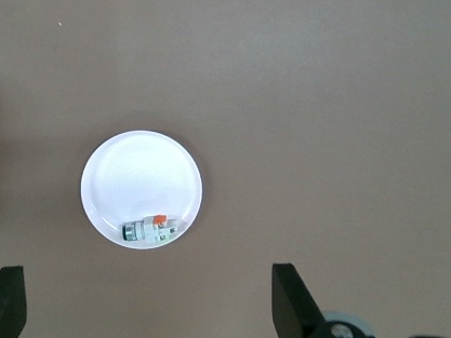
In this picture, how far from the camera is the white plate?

641 millimetres

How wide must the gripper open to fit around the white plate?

182 millimetres

